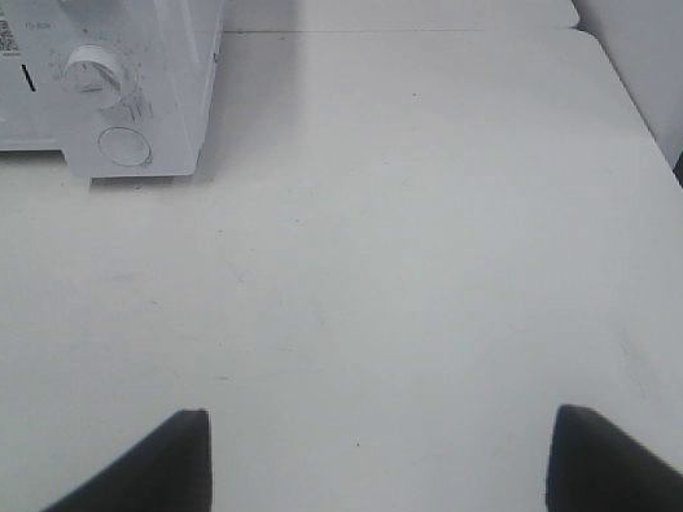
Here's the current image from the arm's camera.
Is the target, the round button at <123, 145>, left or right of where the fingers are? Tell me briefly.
From what I can see, left.
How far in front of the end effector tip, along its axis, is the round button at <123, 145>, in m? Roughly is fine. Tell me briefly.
0.39 meters more.
